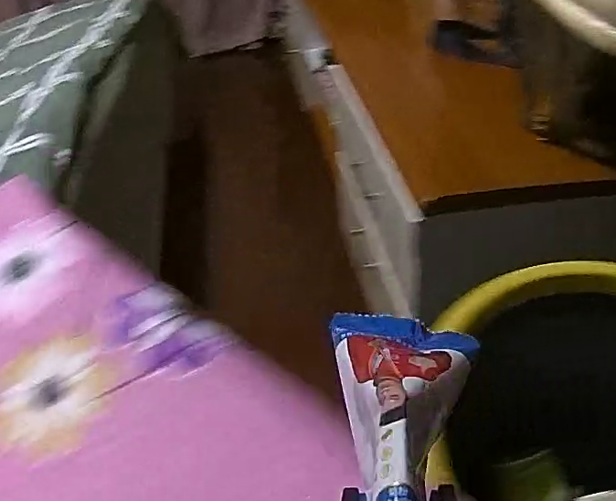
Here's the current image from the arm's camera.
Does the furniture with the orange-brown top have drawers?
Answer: Yes, along its side.
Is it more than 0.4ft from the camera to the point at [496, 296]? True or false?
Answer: True.
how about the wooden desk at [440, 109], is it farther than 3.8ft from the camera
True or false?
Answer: False.
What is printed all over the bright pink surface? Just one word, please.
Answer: Flowers
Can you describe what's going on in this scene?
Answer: A gripper is holding up a blue and white plastic packet with a picture of a person in red on it, in a dim room. To the right are a round container with a yellow rim and a piece of furniture with a brown top and pale drawers. On the left are a pink floral surface and some green fabric with white lines.
